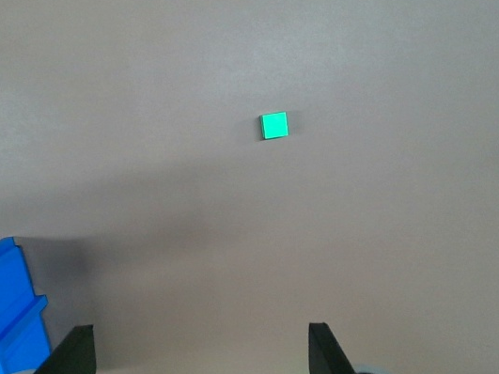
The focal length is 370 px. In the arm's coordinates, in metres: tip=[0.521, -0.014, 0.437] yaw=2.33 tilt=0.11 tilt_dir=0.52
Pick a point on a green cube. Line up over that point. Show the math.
Green cube: pixel (274, 126)
Spot straight below the gripper: (223, 174)
Offset right in the image ≈ 0.079 m
Offset up in the image ≈ 0.077 m
Image right, in the arm's axes = (cos(yaw), sin(yaw)) = (cos(2.33), sin(2.33)) = (-0.688, 0.725)
Image up, in the arm's axes = (-sin(yaw), cos(yaw)) = (-0.725, -0.688)
Move = offset right × image right + offset up × image up = 0.079 × (-0.688, 0.725) + 0.077 × (-0.725, -0.688) = (-0.110, 0.004) m
New position = tip + move = (0.521, -0.014) + (-0.110, 0.004) = (0.411, -0.010) m
Distance to move = √((-0.110)² + 0.004²) = 0.110 m
Already lined up (within 0.02 m)? 0.110 ≥ 0.02, so no
